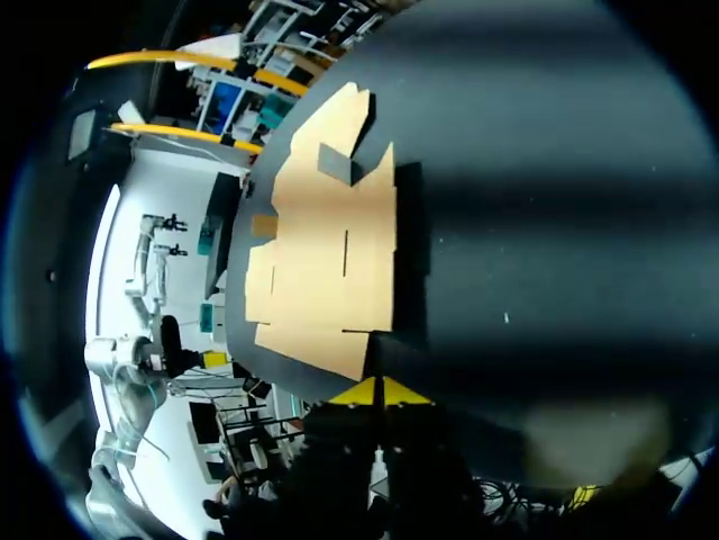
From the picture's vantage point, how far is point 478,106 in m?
0.126

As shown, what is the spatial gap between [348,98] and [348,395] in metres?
0.362

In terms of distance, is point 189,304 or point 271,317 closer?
point 271,317

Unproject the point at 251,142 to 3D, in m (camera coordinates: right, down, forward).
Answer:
(-1.864, -2.189, 2.649)

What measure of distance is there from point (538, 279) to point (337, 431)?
0.114 meters

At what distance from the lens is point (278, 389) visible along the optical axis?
1507 mm

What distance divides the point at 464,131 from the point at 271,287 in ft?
1.093

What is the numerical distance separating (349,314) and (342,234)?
7.8 cm

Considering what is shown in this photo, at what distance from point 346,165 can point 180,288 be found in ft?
10.277

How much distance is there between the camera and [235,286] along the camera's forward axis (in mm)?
588

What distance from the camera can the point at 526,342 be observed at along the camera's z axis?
10.1 centimetres

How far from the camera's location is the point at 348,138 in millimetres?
235

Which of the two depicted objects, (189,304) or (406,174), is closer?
(406,174)

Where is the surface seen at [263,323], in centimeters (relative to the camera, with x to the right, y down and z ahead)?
(-18.9, 5.8, 36.1)

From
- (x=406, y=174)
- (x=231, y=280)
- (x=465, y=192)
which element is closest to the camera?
(x=465, y=192)

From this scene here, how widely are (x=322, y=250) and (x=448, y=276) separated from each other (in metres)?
0.149

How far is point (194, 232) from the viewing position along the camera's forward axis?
2.396 metres

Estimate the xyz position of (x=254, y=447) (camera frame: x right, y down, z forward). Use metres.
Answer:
(-1.124, 1.462, 1.602)

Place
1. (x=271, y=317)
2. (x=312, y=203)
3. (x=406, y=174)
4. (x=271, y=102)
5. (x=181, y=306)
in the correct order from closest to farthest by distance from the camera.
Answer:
(x=406, y=174)
(x=312, y=203)
(x=271, y=317)
(x=271, y=102)
(x=181, y=306)

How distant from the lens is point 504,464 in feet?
0.306

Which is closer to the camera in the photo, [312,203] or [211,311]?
[312,203]

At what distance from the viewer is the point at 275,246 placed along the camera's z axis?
1.162 feet

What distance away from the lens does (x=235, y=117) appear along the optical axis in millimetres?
2140
